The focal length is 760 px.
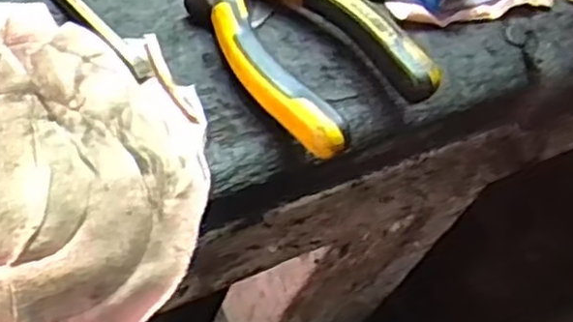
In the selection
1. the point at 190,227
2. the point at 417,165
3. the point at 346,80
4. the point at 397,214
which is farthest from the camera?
the point at 397,214

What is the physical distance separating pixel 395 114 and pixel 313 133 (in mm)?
59

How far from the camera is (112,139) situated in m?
0.29

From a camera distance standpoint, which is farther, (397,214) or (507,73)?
(397,214)

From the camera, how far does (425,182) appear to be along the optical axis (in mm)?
408

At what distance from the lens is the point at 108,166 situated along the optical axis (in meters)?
0.28

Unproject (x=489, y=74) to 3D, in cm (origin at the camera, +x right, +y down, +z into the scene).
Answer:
(8.9, -3.9, 36.4)

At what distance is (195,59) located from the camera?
32.8 centimetres

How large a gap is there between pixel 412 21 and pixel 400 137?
55 millimetres

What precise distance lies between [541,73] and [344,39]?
9.5 centimetres

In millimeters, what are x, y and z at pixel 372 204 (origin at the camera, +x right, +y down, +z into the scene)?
(41, 22, 398)

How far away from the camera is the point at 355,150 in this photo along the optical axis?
1.100 feet

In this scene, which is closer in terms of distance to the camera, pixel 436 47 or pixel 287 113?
pixel 287 113

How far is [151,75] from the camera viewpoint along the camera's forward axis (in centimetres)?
31.7

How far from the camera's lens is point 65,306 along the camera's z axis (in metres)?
0.27

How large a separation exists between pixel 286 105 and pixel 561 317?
104.2 cm

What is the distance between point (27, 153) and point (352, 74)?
14.8 cm

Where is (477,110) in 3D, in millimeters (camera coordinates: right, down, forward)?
(84, -23, 367)

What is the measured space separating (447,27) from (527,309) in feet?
3.17

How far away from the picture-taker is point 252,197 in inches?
12.65

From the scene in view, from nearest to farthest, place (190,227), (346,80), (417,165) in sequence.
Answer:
1. (190,227)
2. (346,80)
3. (417,165)

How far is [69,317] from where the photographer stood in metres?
0.27
